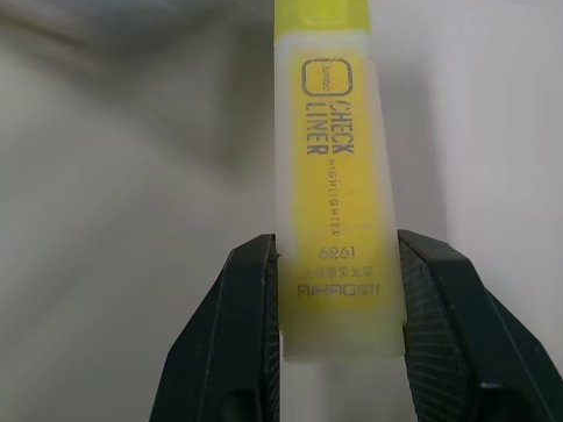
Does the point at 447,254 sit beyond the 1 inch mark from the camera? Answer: yes
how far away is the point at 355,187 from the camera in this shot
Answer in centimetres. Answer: The depth is 9.3 centimetres.
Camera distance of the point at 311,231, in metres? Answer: Estimated at 0.090 metres.
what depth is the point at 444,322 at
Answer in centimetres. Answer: Maybe 6.5 centimetres.
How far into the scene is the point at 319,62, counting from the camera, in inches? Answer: Maybe 4.1 inches.
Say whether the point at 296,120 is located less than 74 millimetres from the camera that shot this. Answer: no
